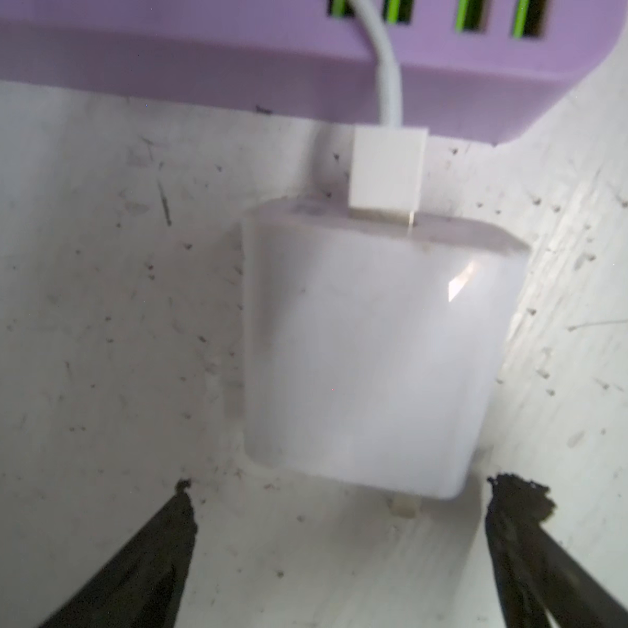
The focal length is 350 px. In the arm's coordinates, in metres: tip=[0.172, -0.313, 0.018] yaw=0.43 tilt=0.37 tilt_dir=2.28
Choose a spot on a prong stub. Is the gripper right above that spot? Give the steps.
Prong stub: at (405, 508)
Spot straight below the gripper: (337, 485)
Gap right in the image ≈ 0.019 m
Gap up in the image ≈ -0.006 m
Image right, in the arm's axes = (cos(yaw), sin(yaw)) = (cos(0.43), sin(0.43)) = (0.909, 0.417)
Image up, in the arm's axes = (-sin(yaw), cos(yaw)) = (-0.417, 0.909)
Move = gap right × image right + gap up × image up = 0.019 × (0.909, 0.417) + (-0.006) × (-0.417, 0.909) = (0.020, 0.002) m
New position = tip + move = (0.172, -0.313) + (0.020, 0.002) = (0.192, -0.311) m
Distance to move = √(0.020² + 0.002²) = 0.02010 m
Lined up (within 0.02 m)? 0.02010 ≥ 0.02, so no
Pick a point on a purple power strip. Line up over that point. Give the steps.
Purple power strip: at (216, 53)
Spot straight below the gripper: (337, 485)
Gap right in the image ≈ -0.021 m
Gap up in the image ≈ 0.099 m
Image right, in the arm's axes = (cos(yaw), sin(yaw)) = (cos(0.43), sin(0.43)) = (0.909, 0.417)
Image up, in the arm's axes = (-sin(yaw), cos(yaw)) = (-0.417, 0.909)
Move = gap right × image right + gap up × image up = -0.021 × (0.909, 0.417) + 0.099 × (-0.417, 0.909) = (-0.060, 0.081) m
New position = tip + move = (0.172, -0.313) + (-0.060, 0.081) = (0.112, -0.232) m
Distance to move = √((-0.060)² + 0.081²) = 0.101 m
Lined up to begin with (within 0.02 m)? 0.101 ≥ 0.02, so no
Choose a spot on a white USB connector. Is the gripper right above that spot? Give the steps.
White USB connector: at (389, 168)
Spot straight below the gripper: (337, 485)
Gap right in the image ≈ 0.012 m
Gap up in the image ≈ 0.077 m
Image right, in the arm's axes = (cos(yaw), sin(yaw)) = (cos(0.43), sin(0.43)) = (0.909, 0.417)
Image up, in the arm's axes = (-sin(yaw), cos(yaw)) = (-0.417, 0.909)
Move = gap right × image right + gap up × image up = 0.012 × (0.909, 0.417) + 0.077 × (-0.417, 0.909) = (-0.021, 0.075) m
New position = tip + move = (0.172, -0.313) + (-0.021, 0.075) = (0.151, -0.238) m
Distance to move = √((-0.021)² + 0.075²) = 0.078 m
Lined up (within 0.02 m)? 0.078 ≥ 0.02, so no
